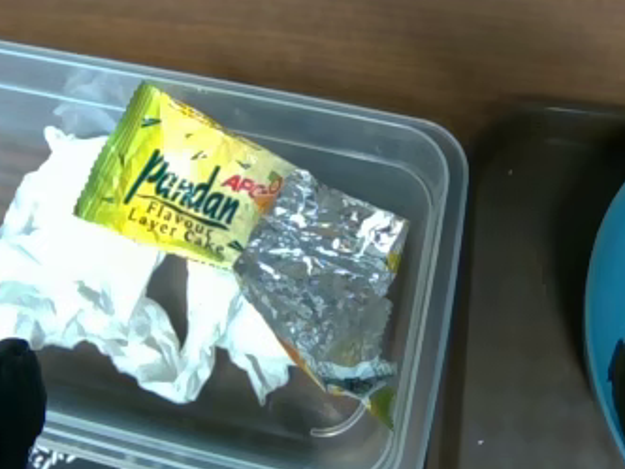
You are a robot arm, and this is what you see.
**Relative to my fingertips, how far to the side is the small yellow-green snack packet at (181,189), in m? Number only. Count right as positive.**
-0.055

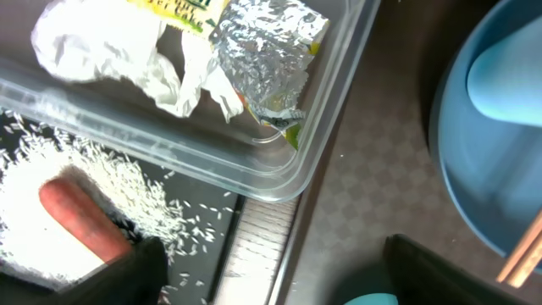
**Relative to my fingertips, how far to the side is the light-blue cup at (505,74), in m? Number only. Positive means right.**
0.140

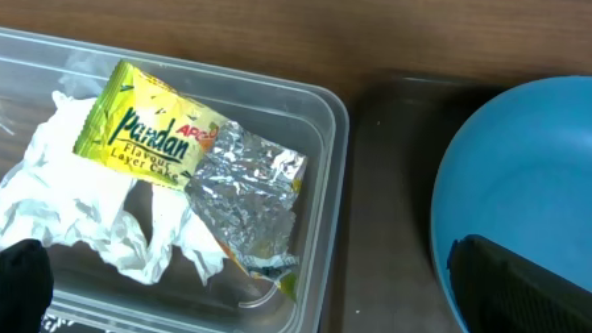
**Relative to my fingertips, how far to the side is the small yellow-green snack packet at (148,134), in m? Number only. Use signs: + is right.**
-0.055

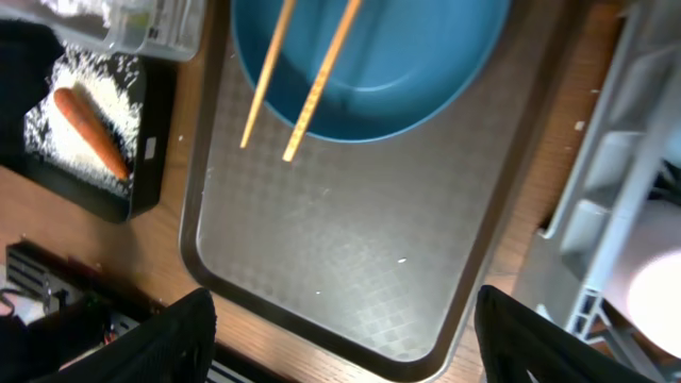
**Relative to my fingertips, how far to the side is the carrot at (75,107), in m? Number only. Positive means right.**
-0.308

